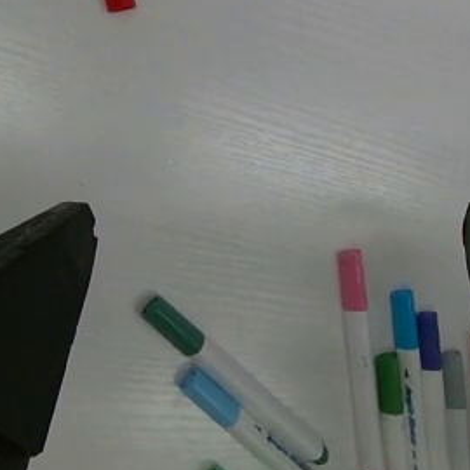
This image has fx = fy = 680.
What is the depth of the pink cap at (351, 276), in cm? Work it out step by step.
Real size ~ 3.1 cm
Opposite edges: (349, 249), (355, 310)
Size in pixels = sqrt((355 - 349)**2 + (310 - 249)**2) = 61 px
Distance from the camera = focal length * real size / size in pixels = 680 * 3.1 / 61 = 34.6 cm
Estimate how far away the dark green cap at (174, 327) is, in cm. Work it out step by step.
Real size ~ 3.2 cm
Opposite edges: (147, 303), (199, 349)
Size in pixels = sqrt((199 - 147)**2 + (349 - 303)**2) = 69 px
Distance from the camera = focal length * real size / size in pixels = 680 * 3.2 / 69 = 31.5 cm
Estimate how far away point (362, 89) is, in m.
0.355
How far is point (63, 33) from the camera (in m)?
0.293
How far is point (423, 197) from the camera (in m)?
0.371
